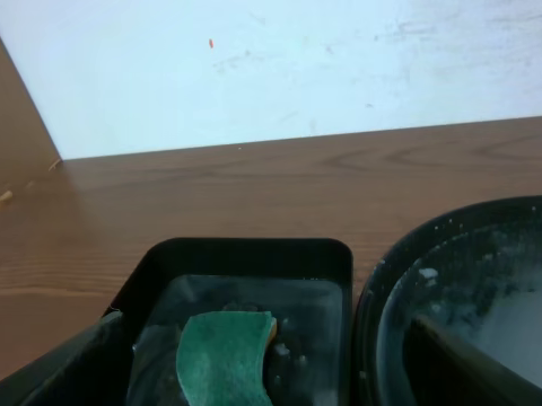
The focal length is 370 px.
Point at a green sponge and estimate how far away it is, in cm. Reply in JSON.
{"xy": [226, 337], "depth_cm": 25.6}
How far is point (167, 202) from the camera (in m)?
0.501
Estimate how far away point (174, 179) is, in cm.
55.6
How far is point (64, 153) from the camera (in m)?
0.698
